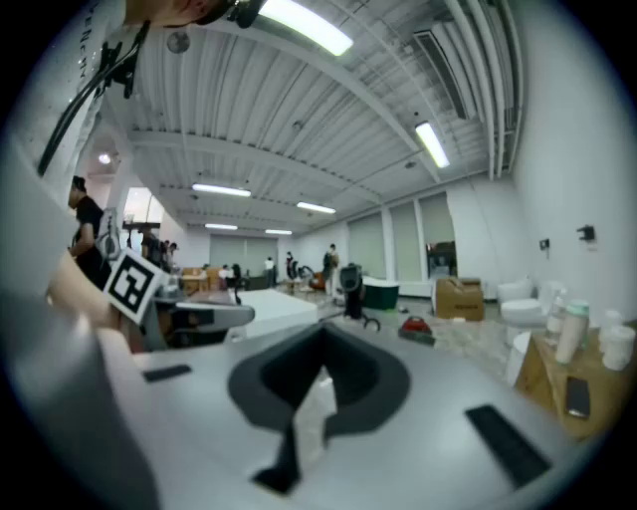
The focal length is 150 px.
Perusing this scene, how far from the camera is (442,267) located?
10.222 ft

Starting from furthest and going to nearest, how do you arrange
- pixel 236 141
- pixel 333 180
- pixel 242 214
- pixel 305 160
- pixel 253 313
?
1. pixel 242 214
2. pixel 333 180
3. pixel 305 160
4. pixel 236 141
5. pixel 253 313

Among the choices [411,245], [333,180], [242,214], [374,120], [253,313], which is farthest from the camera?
[242,214]

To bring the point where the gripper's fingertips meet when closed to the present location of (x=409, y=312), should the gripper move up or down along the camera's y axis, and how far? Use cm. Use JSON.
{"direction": "down", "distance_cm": 115.8}

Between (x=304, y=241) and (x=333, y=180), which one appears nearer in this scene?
(x=333, y=180)

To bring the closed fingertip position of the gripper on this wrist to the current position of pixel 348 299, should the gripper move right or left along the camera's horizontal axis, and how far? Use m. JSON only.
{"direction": "right", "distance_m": 0.479}

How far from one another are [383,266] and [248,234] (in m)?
6.215

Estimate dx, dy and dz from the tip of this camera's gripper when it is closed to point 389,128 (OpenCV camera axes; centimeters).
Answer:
(102.9, -193.1, 169.1)

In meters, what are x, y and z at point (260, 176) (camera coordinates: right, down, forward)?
(-1.413, -1.686, 3.024)

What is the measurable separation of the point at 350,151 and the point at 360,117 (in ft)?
2.507

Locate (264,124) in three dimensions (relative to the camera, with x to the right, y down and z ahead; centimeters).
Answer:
(-84.7, -184.2, 168.9)

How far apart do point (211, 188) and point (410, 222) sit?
495.8 cm

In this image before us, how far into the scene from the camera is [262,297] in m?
2.037

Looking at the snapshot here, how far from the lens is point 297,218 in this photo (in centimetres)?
613.6

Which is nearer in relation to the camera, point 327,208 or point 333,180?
point 333,180

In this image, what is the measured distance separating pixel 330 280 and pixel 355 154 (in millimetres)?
3583

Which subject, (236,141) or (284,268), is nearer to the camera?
(236,141)

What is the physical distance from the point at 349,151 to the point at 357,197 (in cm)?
206.2

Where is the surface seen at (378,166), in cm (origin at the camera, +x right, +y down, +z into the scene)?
(118.4, -179.8, 282.0)

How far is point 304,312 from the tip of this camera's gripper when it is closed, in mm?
1502

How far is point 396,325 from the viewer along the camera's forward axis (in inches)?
82.75

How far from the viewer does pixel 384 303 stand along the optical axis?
9.470ft

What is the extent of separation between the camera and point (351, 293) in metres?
2.613

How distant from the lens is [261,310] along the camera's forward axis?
1.463m

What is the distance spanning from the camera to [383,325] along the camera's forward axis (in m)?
2.174

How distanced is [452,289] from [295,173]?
373.6 cm

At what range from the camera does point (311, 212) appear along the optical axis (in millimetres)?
5284
